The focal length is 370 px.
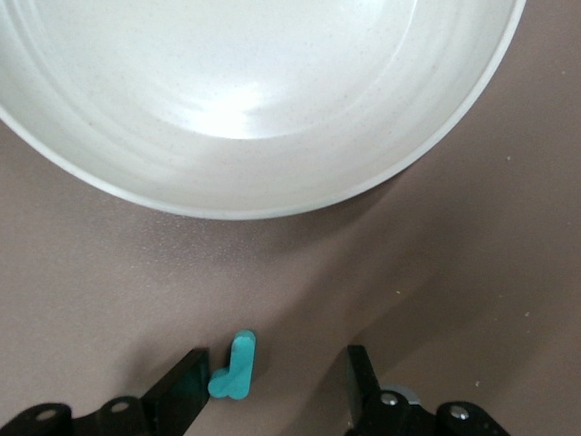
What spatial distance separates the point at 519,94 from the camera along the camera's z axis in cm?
15.3

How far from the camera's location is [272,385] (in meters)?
0.153

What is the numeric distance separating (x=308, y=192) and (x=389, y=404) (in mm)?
74

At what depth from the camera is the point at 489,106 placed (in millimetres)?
153

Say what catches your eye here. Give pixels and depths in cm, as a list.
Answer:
- beige plate [276, 182]: 13.9 cm

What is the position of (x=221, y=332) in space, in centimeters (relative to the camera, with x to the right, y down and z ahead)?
(-2.9, 4.7, 15.1)

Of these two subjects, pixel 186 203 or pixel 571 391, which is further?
pixel 571 391

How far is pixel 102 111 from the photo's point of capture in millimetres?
138

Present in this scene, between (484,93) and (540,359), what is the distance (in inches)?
4.63

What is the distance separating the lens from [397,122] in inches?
5.51

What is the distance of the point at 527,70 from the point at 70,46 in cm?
18.2

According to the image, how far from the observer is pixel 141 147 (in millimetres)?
137

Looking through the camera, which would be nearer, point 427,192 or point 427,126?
point 427,126

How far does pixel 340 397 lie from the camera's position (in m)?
0.154

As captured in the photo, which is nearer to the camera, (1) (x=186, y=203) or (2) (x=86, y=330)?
(1) (x=186, y=203)

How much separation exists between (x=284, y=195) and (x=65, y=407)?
0.306 ft

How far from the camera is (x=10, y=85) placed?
0.409ft

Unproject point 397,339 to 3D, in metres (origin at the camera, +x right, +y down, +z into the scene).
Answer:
(0.046, 0.051, 0.154)
